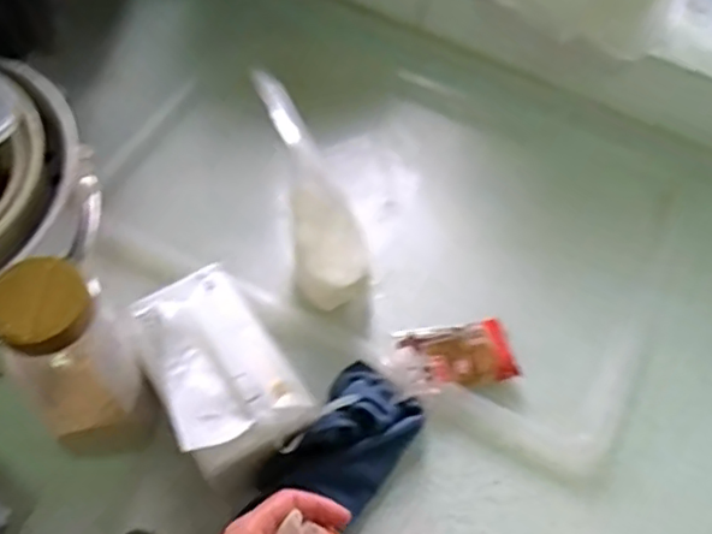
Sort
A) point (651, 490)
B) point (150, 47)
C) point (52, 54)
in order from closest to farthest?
point (651, 490), point (52, 54), point (150, 47)

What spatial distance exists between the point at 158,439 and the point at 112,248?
0.20 metres

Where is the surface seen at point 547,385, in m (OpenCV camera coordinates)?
(0.170, 0.105, 0.650)

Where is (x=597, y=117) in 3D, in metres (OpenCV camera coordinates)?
(0.258, -0.160, 0.784)

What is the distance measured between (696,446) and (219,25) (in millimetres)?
660

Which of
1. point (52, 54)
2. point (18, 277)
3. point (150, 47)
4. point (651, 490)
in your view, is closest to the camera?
point (18, 277)

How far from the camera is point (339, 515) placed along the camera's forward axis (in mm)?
481

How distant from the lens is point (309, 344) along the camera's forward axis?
0.65 m

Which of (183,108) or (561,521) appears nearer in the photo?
(561,521)

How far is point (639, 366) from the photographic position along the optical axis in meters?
0.64

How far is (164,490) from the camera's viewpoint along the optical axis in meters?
0.58

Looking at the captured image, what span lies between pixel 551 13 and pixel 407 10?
23.3cm

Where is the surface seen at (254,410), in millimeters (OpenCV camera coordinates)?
(-74, 105, 527)

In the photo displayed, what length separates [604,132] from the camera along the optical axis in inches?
30.54

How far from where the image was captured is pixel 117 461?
22.30 inches

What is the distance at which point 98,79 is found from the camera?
82.4cm

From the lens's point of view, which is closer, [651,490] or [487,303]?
[651,490]

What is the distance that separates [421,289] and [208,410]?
250mm

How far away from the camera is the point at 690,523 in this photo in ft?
1.90

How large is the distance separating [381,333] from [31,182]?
312 millimetres

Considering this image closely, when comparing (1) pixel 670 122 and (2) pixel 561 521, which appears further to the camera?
(1) pixel 670 122

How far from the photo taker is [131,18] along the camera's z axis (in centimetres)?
86.9

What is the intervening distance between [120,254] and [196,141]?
0.20 meters
